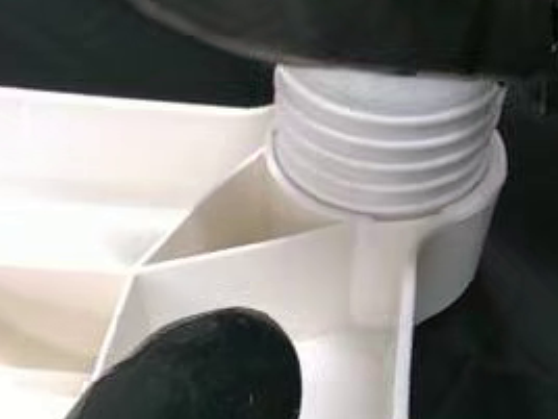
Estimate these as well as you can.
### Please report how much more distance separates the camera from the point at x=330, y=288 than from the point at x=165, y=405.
Around 13 centimetres

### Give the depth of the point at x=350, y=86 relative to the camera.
Around 17 centimetres

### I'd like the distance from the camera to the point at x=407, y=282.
Around 19 centimetres

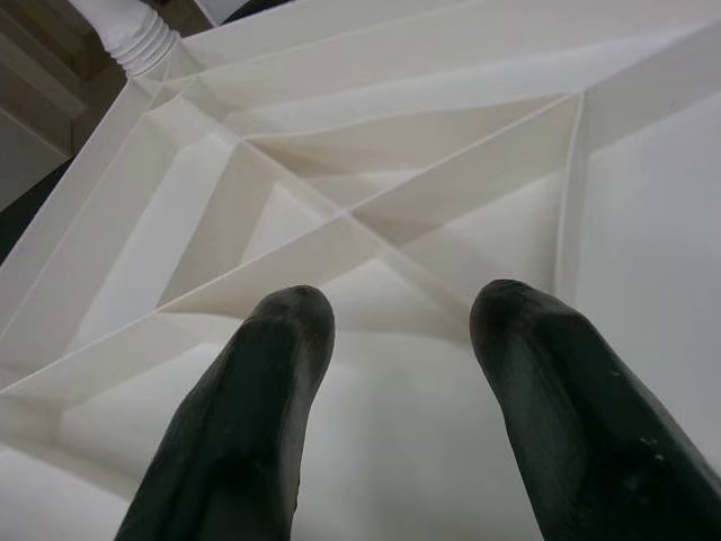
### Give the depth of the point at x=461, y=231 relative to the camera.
Around 17 centimetres

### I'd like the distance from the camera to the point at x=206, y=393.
Around 6 centimetres

